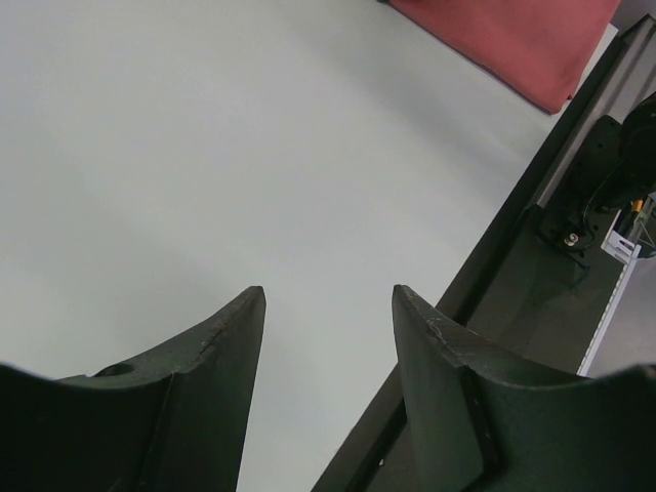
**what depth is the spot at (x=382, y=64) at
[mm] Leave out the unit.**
452

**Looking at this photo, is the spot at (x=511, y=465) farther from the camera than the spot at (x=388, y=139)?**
Nope.

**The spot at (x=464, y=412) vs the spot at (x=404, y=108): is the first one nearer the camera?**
Yep.

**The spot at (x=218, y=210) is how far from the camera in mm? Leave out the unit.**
366

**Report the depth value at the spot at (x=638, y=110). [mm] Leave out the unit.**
365

